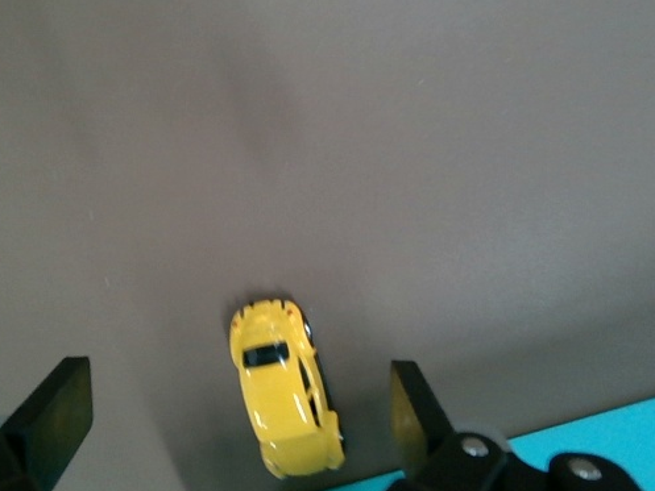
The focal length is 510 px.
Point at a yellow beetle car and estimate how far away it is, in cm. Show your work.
Pixel: (270, 341)
Endpoints: (257, 301), (311, 473)
Apparent size = sqrt((311 - 257)**2 + (473 - 301)**2) = 180 px
Physical size ~ 10.4 cm
Distance = focal length * physical size / apparent size = 510 * 10.4 / 180 = 29.5 cm
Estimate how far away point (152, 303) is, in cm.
31.1
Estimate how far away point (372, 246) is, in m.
0.289
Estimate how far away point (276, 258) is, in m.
0.297
